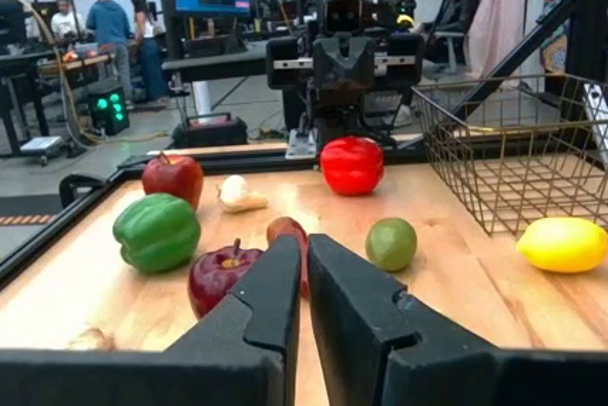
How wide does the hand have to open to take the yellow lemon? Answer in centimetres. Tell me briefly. The yellow lemon: about 4.7 centimeters.
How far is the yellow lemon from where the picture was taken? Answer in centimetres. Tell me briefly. Around 40.4 centimeters.
